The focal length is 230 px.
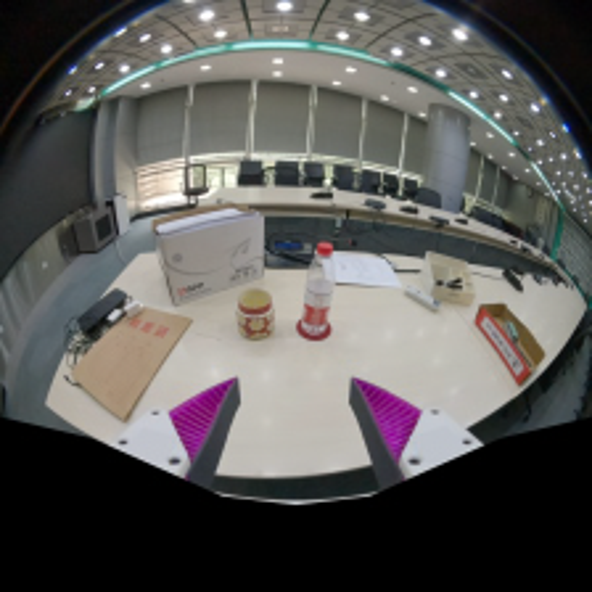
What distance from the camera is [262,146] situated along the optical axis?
429.1cm

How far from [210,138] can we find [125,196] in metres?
2.177

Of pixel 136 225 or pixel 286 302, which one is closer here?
pixel 286 302

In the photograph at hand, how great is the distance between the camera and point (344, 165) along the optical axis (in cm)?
496.0

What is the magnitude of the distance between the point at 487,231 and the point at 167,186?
605.9cm

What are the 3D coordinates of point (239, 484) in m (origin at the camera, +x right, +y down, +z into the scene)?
(-0.290, 0.949, 0.817)

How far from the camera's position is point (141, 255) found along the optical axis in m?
0.888

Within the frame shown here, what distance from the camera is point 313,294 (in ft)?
1.628

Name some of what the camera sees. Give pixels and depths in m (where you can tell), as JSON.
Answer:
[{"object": "white box", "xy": [210, 252], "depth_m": 0.599}, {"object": "orange box", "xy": [508, 339]}, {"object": "jar", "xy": [255, 315], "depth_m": 0.503}, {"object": "brown packet", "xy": [128, 358], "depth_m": 0.430}, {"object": "water bottle", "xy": [318, 294]}, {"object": "table", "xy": [292, 384], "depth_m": 0.445}]

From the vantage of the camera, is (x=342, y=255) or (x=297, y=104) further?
(x=297, y=104)

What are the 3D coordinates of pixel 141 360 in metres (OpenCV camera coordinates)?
(-0.366, 0.155, 0.434)

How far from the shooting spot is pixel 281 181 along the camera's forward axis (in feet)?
14.407

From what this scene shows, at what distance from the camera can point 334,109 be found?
405.2 centimetres

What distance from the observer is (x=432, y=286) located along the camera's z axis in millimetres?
732

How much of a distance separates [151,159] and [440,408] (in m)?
5.788

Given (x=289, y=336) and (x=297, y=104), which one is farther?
(x=297, y=104)

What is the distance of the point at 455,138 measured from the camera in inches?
110.53

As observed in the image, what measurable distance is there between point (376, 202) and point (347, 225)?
415mm
